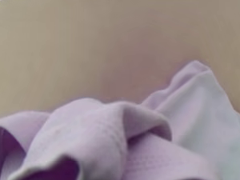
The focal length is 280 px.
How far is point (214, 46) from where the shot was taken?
348 mm

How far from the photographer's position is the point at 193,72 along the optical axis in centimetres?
31.3

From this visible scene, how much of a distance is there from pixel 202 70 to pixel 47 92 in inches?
6.98

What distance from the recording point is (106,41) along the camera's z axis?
1.015 ft

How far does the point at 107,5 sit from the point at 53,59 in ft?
0.334

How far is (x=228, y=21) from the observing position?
37.9cm

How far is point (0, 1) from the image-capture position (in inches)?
11.91

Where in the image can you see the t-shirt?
[82, 148]

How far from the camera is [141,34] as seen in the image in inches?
12.83

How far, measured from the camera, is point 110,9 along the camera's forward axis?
33.4 centimetres

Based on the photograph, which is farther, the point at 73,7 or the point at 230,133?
the point at 73,7

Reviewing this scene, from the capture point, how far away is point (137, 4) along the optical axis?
1.142 ft

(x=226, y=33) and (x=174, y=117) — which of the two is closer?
(x=174, y=117)

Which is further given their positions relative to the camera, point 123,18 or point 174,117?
point 123,18

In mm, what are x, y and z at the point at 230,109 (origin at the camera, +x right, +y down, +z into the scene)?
(125, 22, 296)

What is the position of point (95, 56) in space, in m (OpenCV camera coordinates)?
(-0.027, -0.036, 0.298)

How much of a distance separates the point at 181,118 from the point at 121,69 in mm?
83

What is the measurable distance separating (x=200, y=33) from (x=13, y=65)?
23.5cm
